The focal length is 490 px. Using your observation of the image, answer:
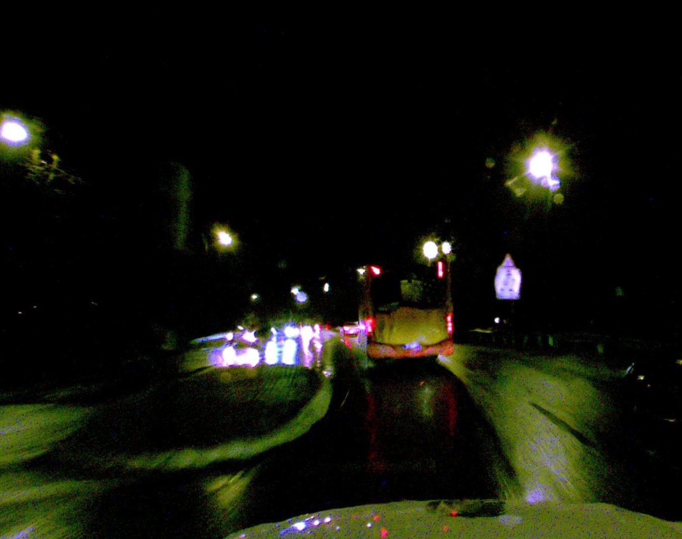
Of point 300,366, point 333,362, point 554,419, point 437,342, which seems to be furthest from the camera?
point 333,362

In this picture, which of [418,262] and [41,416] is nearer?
[41,416]

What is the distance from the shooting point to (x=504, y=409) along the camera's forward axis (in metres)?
7.30

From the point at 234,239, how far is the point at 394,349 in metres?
7.45

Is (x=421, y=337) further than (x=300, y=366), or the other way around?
(x=300, y=366)

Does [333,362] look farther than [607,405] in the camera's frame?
Yes

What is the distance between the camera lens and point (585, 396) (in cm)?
786

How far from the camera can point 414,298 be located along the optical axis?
44.0 ft

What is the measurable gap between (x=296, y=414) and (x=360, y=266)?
677cm

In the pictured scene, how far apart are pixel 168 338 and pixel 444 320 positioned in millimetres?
8292

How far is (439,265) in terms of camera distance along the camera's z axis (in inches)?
529

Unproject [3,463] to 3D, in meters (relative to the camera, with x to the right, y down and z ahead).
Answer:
(-3.57, 2.13, 6.18)

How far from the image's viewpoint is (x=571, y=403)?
7.31m

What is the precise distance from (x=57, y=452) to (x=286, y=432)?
249 cm

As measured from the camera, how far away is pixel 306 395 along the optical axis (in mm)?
8998

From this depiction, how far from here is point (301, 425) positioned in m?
7.02

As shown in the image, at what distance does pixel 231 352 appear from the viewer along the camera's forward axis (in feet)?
22.2

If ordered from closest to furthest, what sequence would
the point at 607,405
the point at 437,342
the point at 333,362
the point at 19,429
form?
the point at 607,405 → the point at 19,429 → the point at 437,342 → the point at 333,362

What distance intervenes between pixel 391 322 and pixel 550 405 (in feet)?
21.2

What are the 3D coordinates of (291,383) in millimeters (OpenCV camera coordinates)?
(-1001, 2404, 10722)

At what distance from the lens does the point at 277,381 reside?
1120 centimetres

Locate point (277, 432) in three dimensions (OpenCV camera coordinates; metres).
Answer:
(-0.77, 2.01, 6.28)

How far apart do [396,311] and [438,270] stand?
1.64 metres
